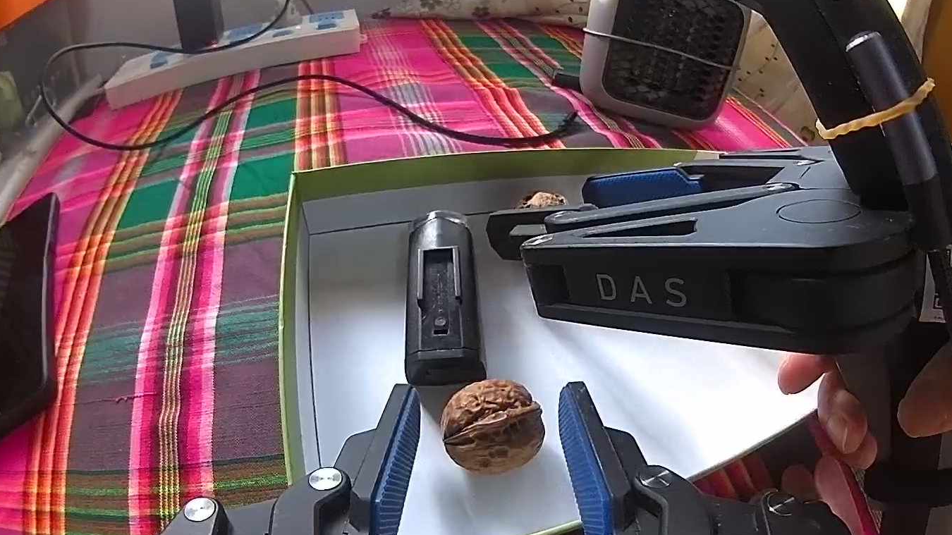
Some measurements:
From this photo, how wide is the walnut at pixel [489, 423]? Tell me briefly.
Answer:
Close to 28 millimetres.
